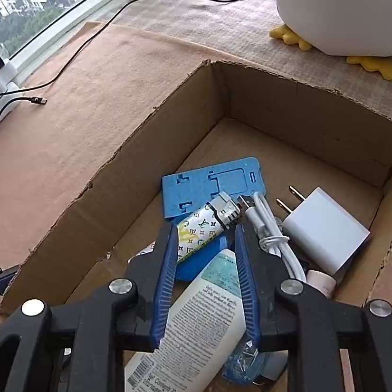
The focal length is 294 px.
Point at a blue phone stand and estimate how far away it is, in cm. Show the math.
Pixel: (204, 181)
Opposite edges: (162, 200), (260, 172)
Apparent size = √((260 - 162)² + (200 - 172)²) = 102 px
Actual size ≈ 7.6 cm
Distance = focal length × actual size / apparent size = 294 × 7.6 / 102 = 21.9 cm
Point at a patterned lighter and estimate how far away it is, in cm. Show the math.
Pixel: (190, 238)
Opposite edges: (192, 213), (212, 240)
Apparent size = √((212 - 192)² + (240 - 213)²) = 34 px
Actual size ≈ 2.2 cm
Distance = focal length × actual size / apparent size = 294 × 2.2 / 34 = 19.0 cm
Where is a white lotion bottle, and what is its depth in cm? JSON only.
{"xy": [199, 324], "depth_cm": 14.3}
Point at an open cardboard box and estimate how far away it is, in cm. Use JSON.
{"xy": [299, 110], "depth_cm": 20.0}
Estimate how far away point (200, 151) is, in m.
0.245
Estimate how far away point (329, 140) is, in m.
0.198
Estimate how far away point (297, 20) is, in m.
0.279
